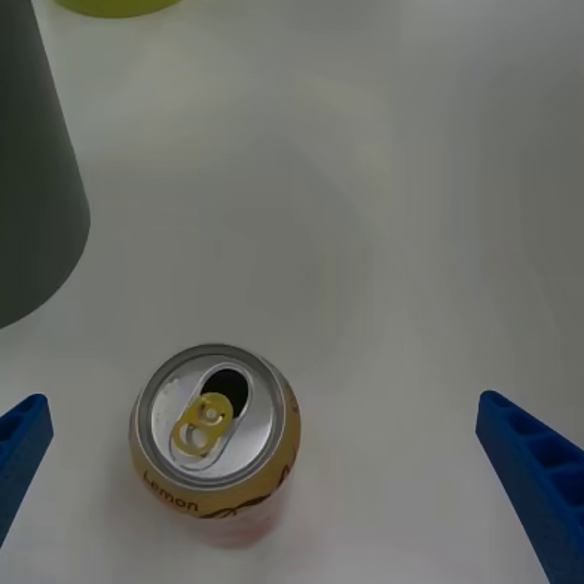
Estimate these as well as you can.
the can width estimate: 2.4 inches
